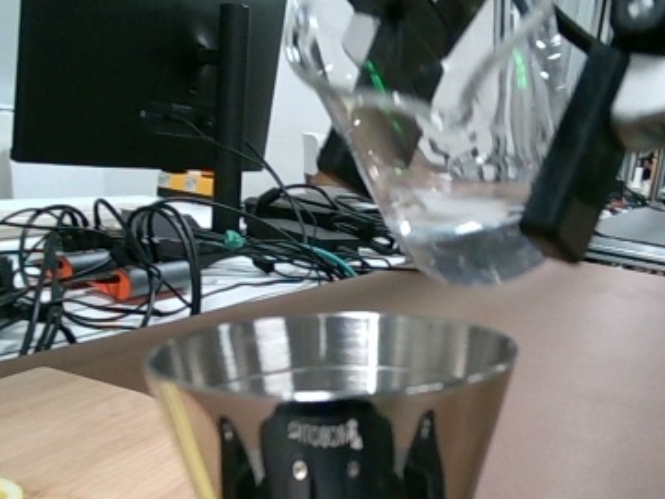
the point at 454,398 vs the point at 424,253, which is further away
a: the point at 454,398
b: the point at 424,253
b: the point at 424,253
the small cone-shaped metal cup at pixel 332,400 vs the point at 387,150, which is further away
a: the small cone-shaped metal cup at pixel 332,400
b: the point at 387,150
b: the point at 387,150
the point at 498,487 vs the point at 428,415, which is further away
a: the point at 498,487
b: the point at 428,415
a: the point at 498,487
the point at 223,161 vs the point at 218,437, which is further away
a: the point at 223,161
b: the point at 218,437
a: the point at 223,161
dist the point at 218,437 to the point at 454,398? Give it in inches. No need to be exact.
1 inch
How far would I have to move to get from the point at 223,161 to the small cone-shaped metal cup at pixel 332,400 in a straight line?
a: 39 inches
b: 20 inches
a: 39 inches
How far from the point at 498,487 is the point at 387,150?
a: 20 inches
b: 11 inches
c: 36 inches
b: 11 inches
